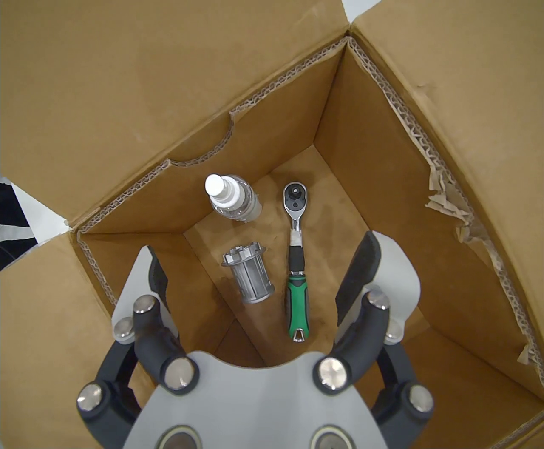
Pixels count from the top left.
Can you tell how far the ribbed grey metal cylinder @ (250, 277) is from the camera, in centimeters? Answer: 23.5 centimeters.
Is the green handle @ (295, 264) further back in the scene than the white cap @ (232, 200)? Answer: Yep.
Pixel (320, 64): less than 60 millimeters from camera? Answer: Nope.
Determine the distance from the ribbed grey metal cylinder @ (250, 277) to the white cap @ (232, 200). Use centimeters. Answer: 10.5 centimeters.
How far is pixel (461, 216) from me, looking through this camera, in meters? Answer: 0.118 meters.
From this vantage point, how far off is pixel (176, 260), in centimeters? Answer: 23.9 centimeters.
